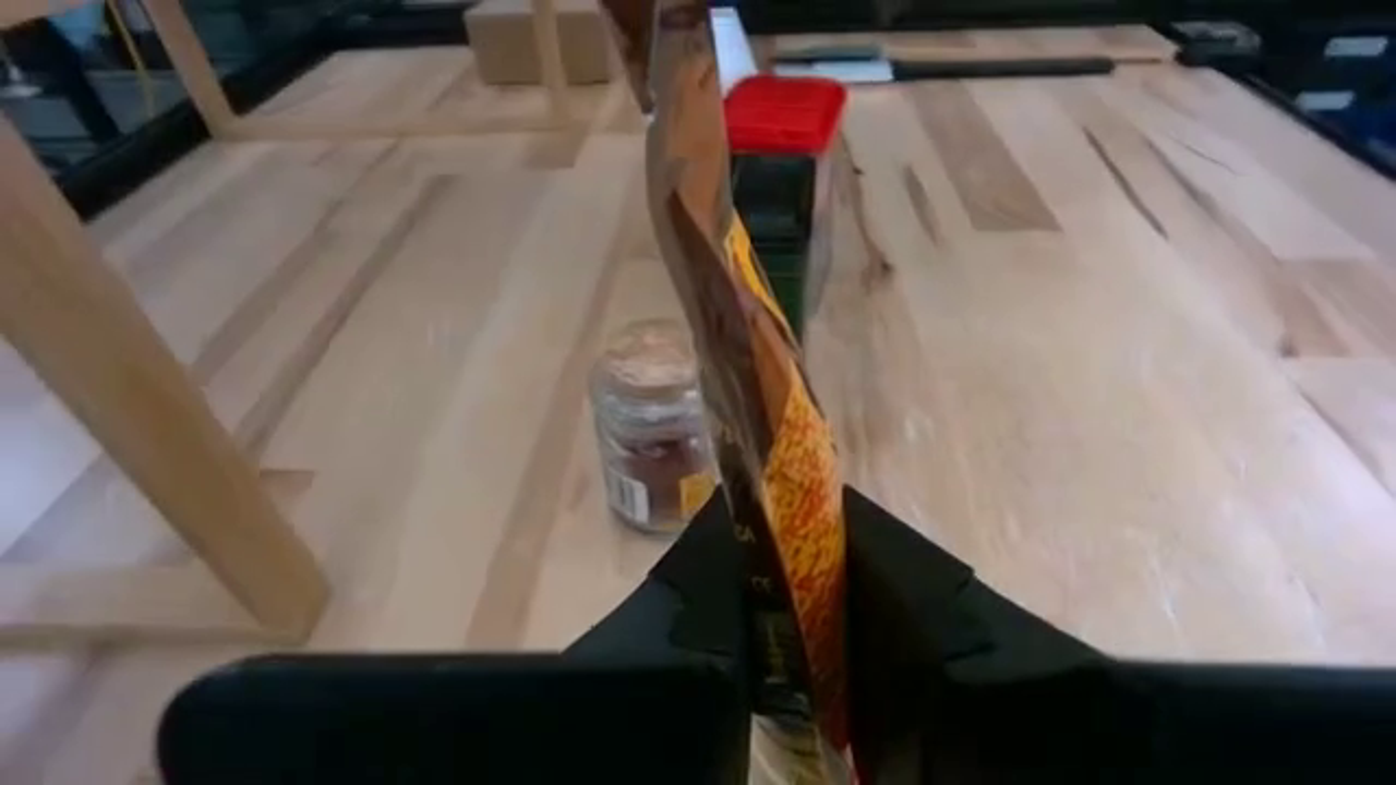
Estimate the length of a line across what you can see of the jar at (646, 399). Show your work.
Physical size ≈ 6.3 cm
Edges: (634, 324), (669, 531)
Apparent size = √((669 − 634)² + (531 − 324)²) = 210 px
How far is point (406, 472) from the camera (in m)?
0.245
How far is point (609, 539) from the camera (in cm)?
22.0
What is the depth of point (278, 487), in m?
0.242
